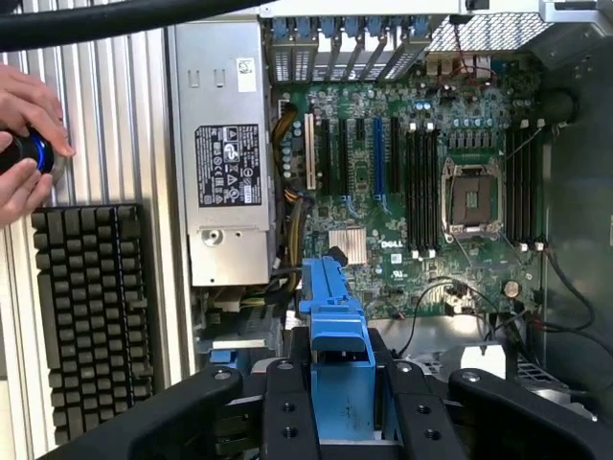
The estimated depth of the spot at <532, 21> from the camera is 32.6 centimetres.
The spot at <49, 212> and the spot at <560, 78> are 60.8 centimetres apart.
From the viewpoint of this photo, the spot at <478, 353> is 39.5 centimetres away.
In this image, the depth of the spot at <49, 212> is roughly 43.1 centimetres.
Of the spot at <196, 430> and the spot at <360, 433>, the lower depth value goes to the spot at <196, 430>.
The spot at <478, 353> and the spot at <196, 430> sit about 37.7 centimetres from each other.
